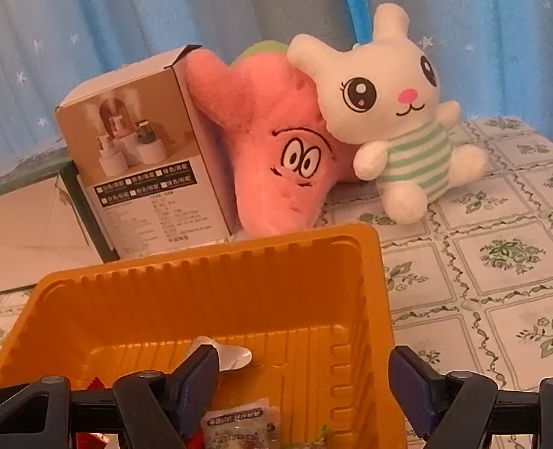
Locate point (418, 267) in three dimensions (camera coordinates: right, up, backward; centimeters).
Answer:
(11.2, -3.3, -33.1)

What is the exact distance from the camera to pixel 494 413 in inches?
2.95

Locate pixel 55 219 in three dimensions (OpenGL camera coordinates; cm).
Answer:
(-23.4, 0.8, -42.2)

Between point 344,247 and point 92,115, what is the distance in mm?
276

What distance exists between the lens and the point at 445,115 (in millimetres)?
373

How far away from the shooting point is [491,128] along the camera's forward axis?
50.9 centimetres

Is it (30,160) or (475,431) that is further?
(30,160)

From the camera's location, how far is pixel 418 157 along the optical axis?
1.194 ft

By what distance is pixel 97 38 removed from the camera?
2.311ft

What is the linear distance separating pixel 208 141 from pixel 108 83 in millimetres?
115

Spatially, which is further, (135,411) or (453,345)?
(453,345)

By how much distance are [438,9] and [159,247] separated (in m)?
0.443

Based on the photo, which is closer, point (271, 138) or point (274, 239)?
point (274, 239)

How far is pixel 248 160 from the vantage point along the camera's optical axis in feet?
1.342

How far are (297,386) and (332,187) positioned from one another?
21.6cm

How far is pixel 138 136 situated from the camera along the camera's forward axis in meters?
0.396

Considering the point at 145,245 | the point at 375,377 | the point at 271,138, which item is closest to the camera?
the point at 375,377

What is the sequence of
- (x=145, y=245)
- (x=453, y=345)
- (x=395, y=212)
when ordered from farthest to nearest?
(x=145, y=245) → (x=395, y=212) → (x=453, y=345)

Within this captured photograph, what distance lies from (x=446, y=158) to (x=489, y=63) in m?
0.245

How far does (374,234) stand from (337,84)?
153mm

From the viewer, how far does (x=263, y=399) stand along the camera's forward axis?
0.797 feet

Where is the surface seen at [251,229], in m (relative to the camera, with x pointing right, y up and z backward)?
(-0.021, -0.004, -0.379)

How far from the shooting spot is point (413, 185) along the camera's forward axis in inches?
14.31
